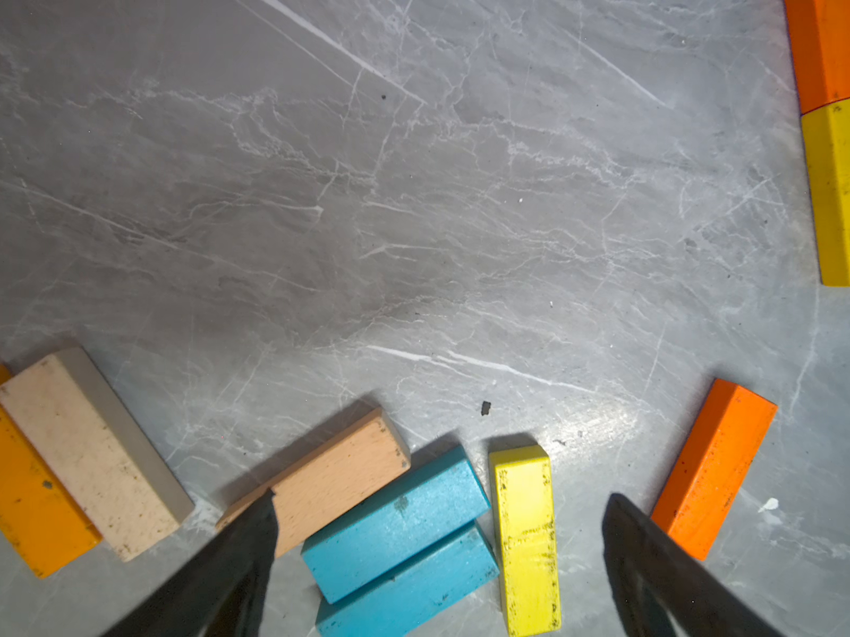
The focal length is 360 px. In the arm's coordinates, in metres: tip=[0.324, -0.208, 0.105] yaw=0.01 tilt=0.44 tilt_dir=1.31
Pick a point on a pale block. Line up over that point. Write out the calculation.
Pale block: at (93, 453)
Where the gripper would land: (422, 408)
Error right in the picture ≈ -0.143 m
Error up in the picture ≈ -0.010 m
Picture right, in the arm's axes = (cos(yaw), sin(yaw)) = (cos(0.01), sin(0.01)) = (1.000, 0.010)
Picture up, in the arm's axes = (-sin(yaw), cos(yaw)) = (-0.010, 1.000)
Move = error right × picture right + error up × picture up = -0.143 × (1.000, 0.010) + (-0.010) × (-0.010, 1.000) = (-0.143, -0.011) m
New position = tip + move = (0.324, -0.208) + (-0.143, -0.011) = (0.181, -0.219) m
Distance to move = √((-0.143)² + (-0.011)²) = 0.143 m
Lined up already (within 0.02 m)? 0.143 ≥ 0.02, so no
